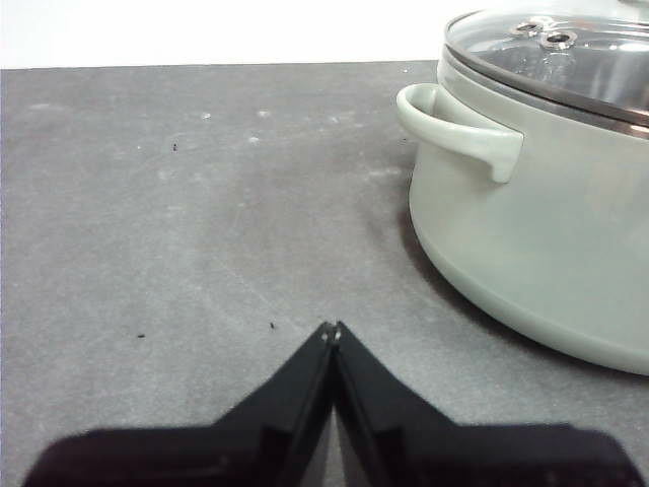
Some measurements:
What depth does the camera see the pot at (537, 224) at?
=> 21.3 centimetres
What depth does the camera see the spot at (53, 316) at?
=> 27.0 centimetres
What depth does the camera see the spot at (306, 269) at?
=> 31.3 centimetres
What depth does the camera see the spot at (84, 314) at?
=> 27.2 centimetres
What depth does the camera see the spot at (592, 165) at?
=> 18.8 centimetres
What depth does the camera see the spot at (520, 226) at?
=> 22.0 centimetres
